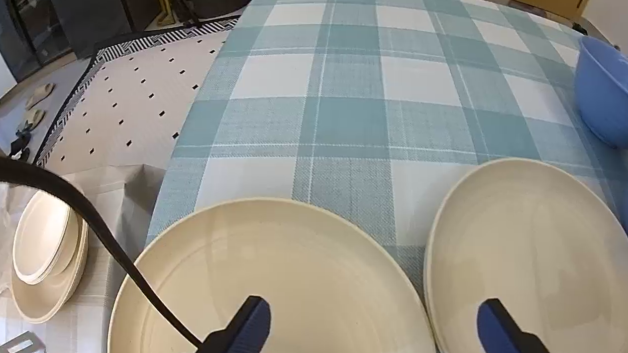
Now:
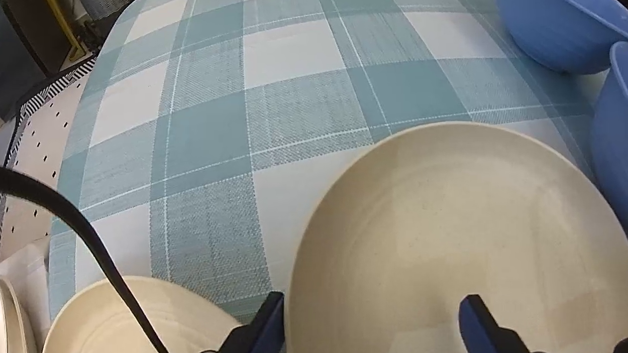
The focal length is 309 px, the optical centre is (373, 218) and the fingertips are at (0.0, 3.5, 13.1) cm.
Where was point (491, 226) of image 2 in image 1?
[550, 237]
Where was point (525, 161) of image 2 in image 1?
[579, 202]
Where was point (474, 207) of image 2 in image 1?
[541, 222]
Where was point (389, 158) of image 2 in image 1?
[490, 175]
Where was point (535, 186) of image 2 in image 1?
[582, 221]
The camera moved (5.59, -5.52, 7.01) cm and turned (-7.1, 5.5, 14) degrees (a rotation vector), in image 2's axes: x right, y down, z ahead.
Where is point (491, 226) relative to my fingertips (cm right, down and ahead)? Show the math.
Match in image 1: (550, 237)
Lens distortion: too large to triangulate
Estimated depth ~ 18.6 cm
Right of the camera ~ 7.5 cm
Down from the camera ~ 0.5 cm
Offset = (right, down, depth) - fingertips = (7.5, 0.5, 18.6) - (0.0, 3.5, 13.1) = (7.5, -3.0, 5.5) cm
Is that point where the fingertips would close? no
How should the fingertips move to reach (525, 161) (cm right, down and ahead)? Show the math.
Match in image 1: (579, 202)
Lens distortion: too large to triangulate
Estimated depth ~ 18.5 cm
Right of the camera ~ 10.1 cm
Down from the camera ~ -3.8 cm
Offset = (right, down, depth) - fingertips = (10.1, -3.8, 18.5) - (0.0, 3.5, 13.1) = (10.1, -7.3, 5.4) cm
Is that point where the fingertips would close? no
